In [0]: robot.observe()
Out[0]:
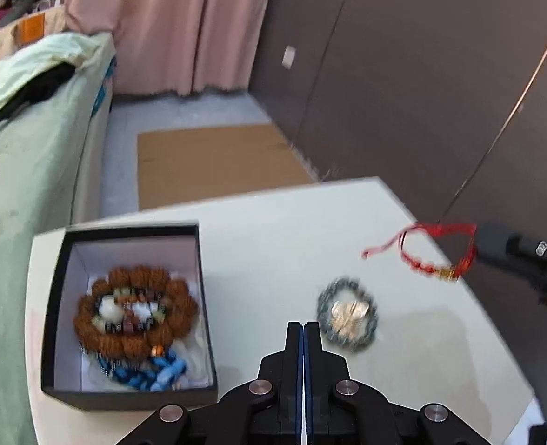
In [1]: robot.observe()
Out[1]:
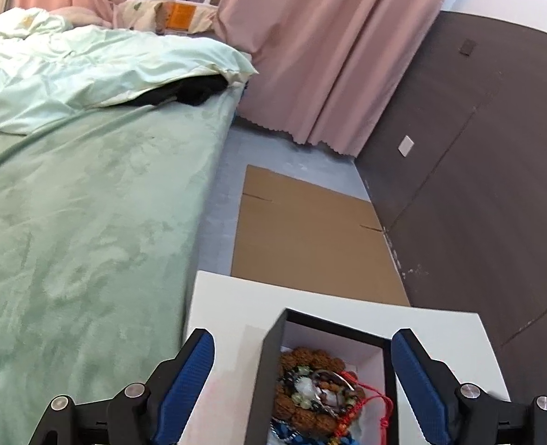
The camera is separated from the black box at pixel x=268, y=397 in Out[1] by 16.4 centimeters.
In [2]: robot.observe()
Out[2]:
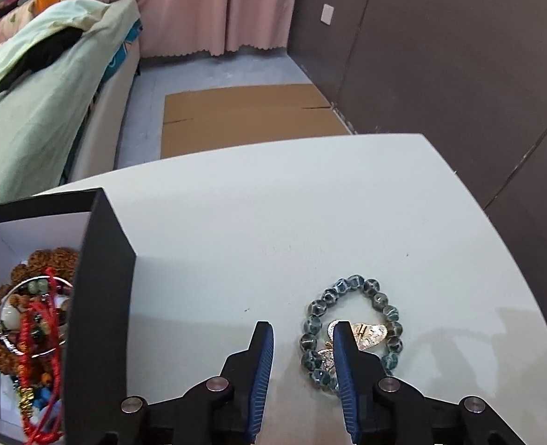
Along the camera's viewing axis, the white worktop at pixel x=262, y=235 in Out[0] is 28.3 centimeters out.
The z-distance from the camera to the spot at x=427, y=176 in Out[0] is 67.8 centimeters.
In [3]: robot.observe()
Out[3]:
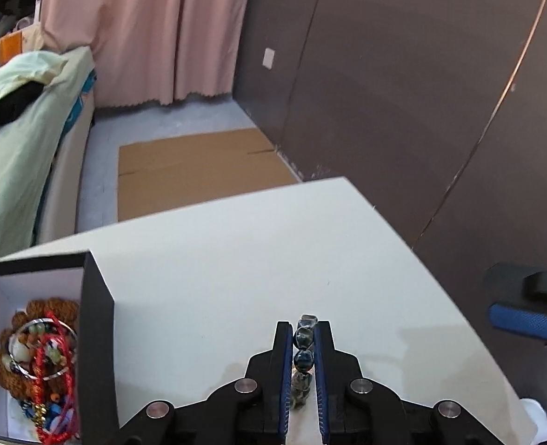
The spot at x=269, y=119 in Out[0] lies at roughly 146.5 centimeters from the camera.
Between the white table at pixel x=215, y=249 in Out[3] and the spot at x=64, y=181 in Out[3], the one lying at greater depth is the spot at x=64, y=181 in Out[3].
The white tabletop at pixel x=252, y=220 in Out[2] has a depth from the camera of 18.3 centimeters.
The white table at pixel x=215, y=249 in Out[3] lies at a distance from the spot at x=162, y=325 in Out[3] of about 8.1 centimeters.
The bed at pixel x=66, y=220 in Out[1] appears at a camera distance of 26.8 centimeters.
